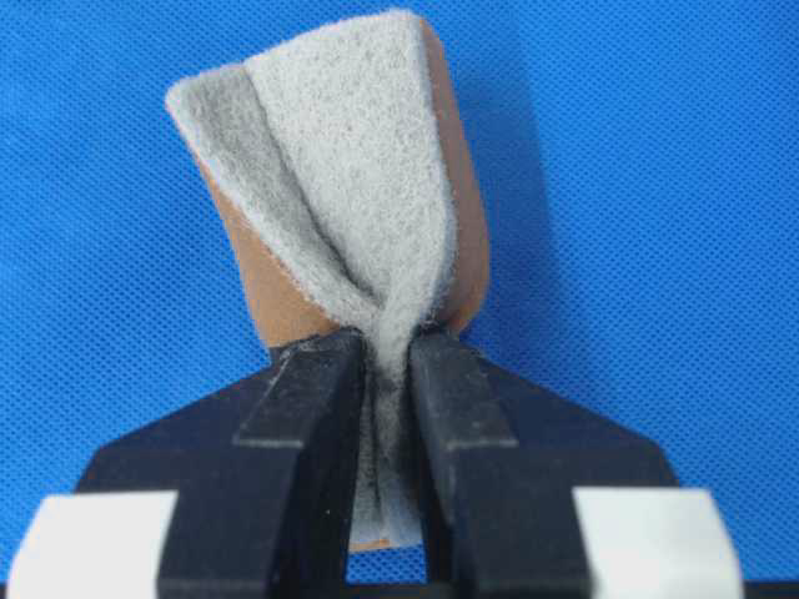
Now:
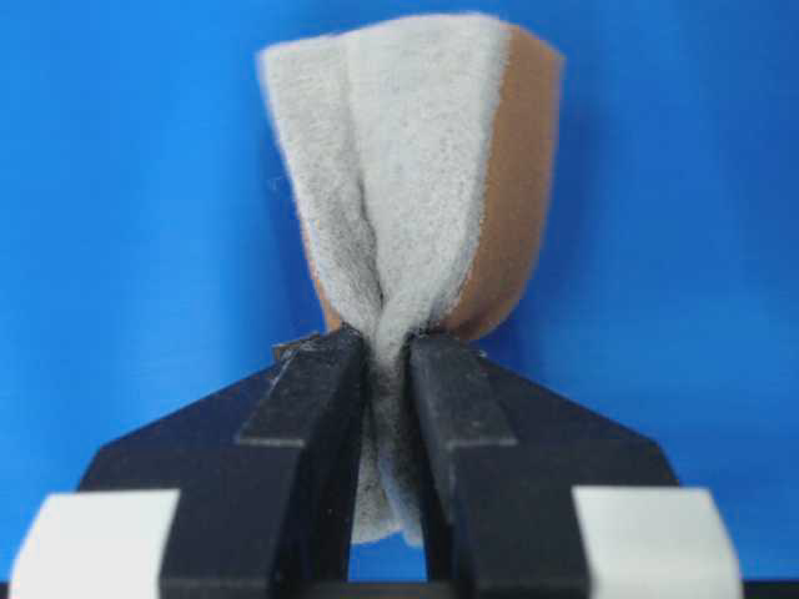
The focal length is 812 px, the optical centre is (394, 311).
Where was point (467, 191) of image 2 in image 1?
moved
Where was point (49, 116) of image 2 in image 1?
hidden
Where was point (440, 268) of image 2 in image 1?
moved
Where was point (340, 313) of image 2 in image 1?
moved
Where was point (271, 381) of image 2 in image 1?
on the gripper
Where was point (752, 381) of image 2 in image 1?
out of view
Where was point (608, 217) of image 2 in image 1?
out of view
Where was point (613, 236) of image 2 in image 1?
out of view
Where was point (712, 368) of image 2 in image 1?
out of view
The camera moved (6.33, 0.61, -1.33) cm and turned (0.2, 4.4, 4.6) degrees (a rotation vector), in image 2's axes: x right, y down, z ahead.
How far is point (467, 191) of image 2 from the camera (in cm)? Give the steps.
Match in image 1: it moved, so can't triangulate
Depth ~ 15.6 cm
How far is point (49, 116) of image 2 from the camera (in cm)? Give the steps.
Match in image 1: hidden, so can't triangulate
Depth ~ 19.0 cm
